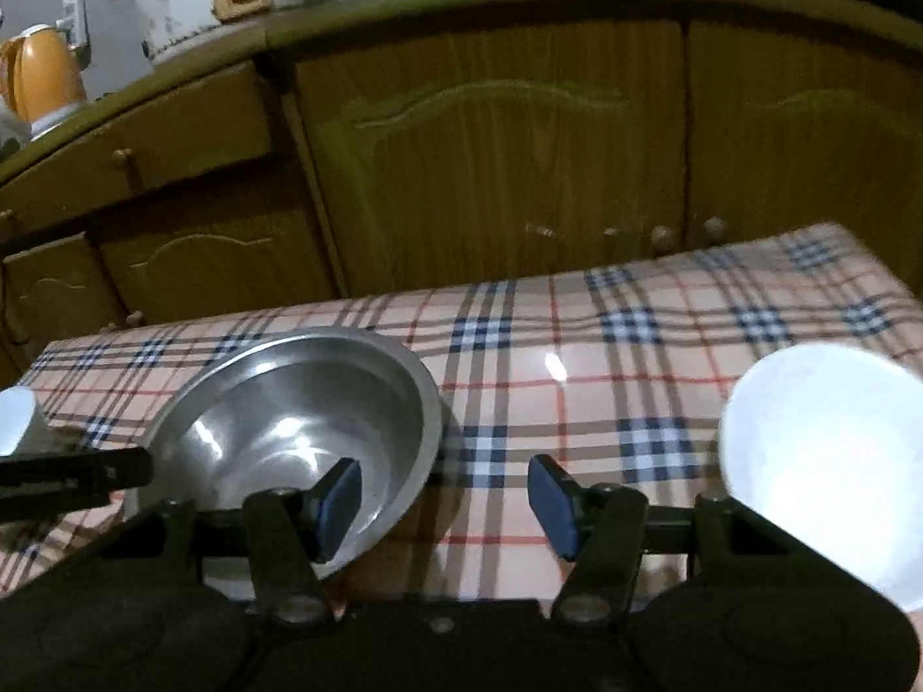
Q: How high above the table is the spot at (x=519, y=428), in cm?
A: 0.0 centimeters
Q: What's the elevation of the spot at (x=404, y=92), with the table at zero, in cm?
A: 13.7 centimeters
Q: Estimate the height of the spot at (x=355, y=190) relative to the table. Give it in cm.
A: 4.5 centimeters
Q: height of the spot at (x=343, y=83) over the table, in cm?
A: 15.6 centimeters
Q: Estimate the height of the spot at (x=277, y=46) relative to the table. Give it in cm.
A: 21.0 centimeters
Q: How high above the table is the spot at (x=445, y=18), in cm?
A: 20.1 centimeters
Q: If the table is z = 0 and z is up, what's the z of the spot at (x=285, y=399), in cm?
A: 2.6 centimeters
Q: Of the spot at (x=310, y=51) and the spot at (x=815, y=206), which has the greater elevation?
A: the spot at (x=310, y=51)
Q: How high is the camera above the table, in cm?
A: 20.3 centimeters
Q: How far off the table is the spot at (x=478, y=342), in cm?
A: 0.0 centimeters
